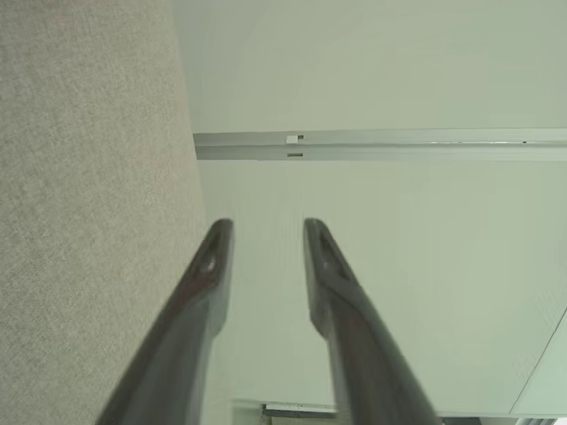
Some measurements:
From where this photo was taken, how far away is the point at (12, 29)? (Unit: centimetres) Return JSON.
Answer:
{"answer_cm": 14.5}
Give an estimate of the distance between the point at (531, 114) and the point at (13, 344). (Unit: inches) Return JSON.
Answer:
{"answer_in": 33.1}
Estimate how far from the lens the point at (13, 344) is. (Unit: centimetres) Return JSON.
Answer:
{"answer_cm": 15.4}
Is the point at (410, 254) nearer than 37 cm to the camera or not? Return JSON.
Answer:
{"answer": false}
